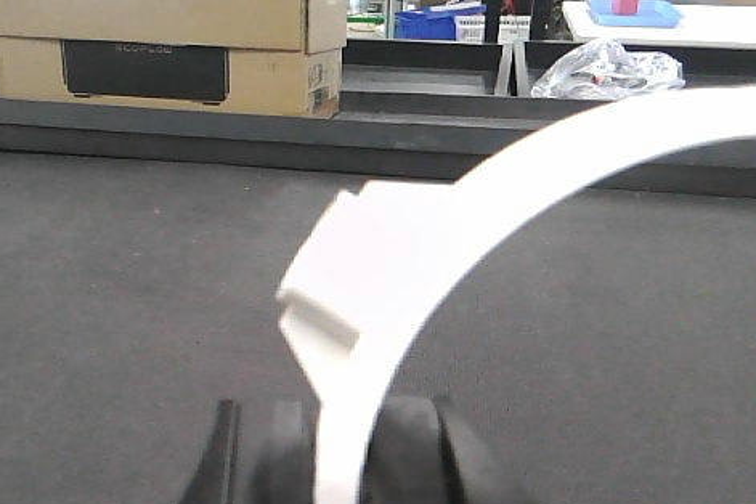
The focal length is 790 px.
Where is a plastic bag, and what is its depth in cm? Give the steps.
Location: (601, 69)
Endpoints: (548, 69), (681, 69)
Size in the image = 681 − 548 = 133 px
Physical size ≈ 26.4 cm
Distance from the camera = focal length × physical size / size in the image = 790 × 26.4 / 133 = 156.8 cm
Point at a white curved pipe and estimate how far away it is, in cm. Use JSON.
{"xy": [463, 214], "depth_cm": 10.0}
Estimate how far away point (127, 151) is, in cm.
113.5
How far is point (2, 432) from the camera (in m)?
0.608
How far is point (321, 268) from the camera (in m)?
0.110
